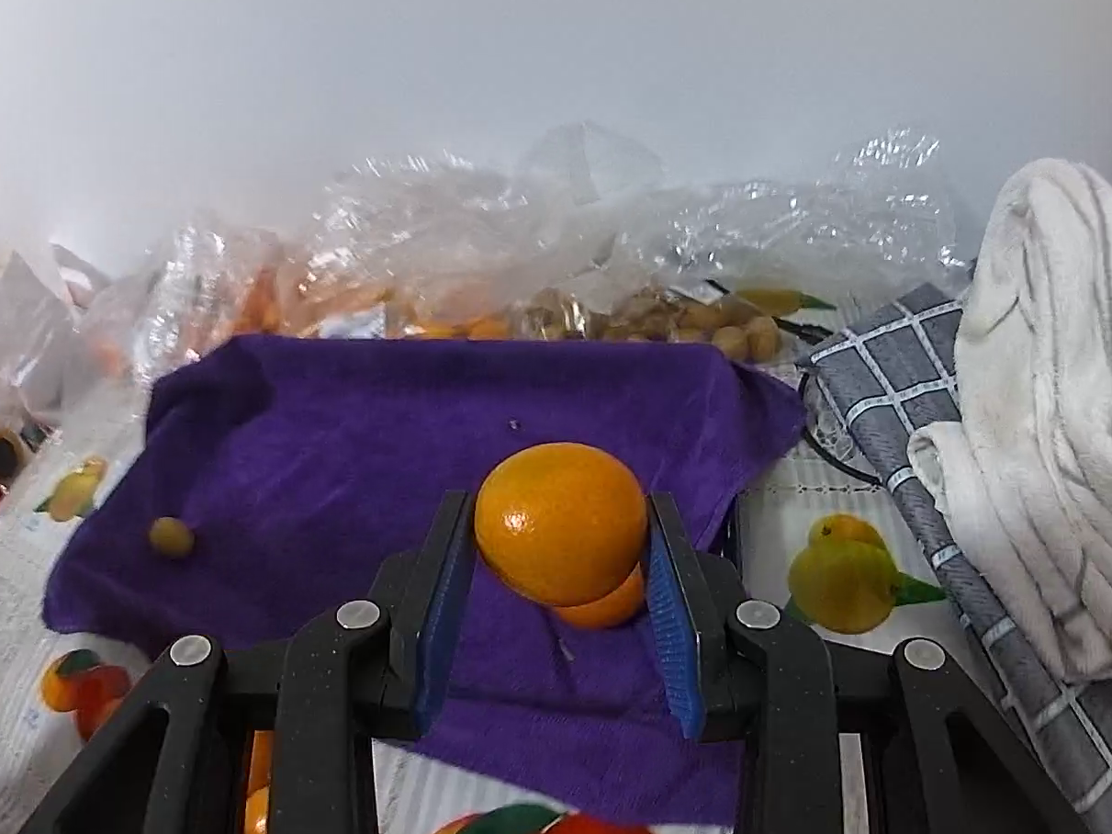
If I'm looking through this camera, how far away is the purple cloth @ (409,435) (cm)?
31.4 cm
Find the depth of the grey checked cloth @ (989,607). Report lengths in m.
0.157 m
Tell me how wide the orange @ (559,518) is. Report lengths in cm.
3.3 cm
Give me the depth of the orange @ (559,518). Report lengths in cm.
10.1 cm
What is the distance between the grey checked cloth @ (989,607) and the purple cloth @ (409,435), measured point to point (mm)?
302 mm
